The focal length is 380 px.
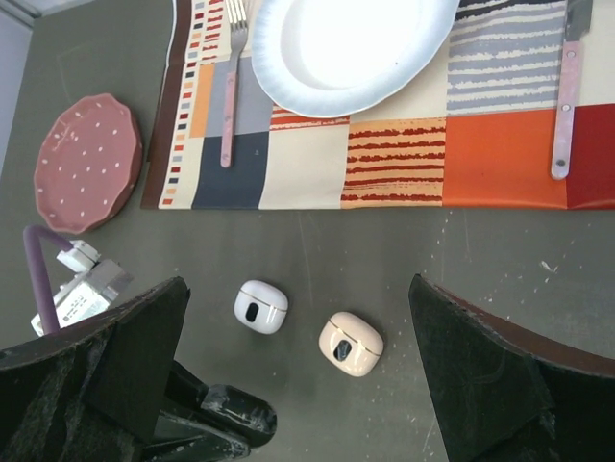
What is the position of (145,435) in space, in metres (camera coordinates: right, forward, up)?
(-0.048, 0.111, -0.060)

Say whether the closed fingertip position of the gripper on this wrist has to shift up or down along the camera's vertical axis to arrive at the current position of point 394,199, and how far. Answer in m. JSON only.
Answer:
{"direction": "up", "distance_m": 0.051}

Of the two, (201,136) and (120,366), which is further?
(201,136)

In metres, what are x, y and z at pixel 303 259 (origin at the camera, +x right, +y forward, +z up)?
(-0.004, 0.376, -0.025)

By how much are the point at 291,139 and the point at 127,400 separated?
0.338 metres

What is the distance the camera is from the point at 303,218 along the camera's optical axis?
38.4 cm

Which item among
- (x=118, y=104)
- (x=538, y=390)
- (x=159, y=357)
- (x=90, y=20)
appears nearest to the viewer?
(x=538, y=390)

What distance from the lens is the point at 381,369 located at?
0.329 metres

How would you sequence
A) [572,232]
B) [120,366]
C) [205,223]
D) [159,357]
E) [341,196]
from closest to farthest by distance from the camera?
[120,366] → [159,357] → [572,232] → [341,196] → [205,223]

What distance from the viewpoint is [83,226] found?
0.495 meters

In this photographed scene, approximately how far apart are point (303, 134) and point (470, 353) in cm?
33.3

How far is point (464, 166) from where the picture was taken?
326 millimetres

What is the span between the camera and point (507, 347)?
0.081 m

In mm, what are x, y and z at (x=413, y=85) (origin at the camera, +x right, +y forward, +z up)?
(101, 356, 141)

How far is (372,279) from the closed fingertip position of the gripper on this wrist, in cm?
20.7

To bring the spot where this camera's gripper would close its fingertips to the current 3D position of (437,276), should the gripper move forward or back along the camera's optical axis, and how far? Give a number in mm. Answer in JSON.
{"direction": "forward", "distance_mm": 174}

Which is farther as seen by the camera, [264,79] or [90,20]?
[90,20]

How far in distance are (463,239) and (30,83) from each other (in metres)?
0.733

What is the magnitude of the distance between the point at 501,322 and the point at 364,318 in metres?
0.249

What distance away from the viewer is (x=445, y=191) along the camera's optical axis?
0.325 m

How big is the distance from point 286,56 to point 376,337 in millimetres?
294

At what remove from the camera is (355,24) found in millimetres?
377

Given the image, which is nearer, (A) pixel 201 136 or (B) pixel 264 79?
(B) pixel 264 79

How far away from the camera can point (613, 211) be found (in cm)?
28.1

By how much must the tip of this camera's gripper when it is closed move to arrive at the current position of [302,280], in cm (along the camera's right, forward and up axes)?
(-0.1, 22.4, -2.6)

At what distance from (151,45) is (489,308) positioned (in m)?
0.538

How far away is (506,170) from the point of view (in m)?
0.312
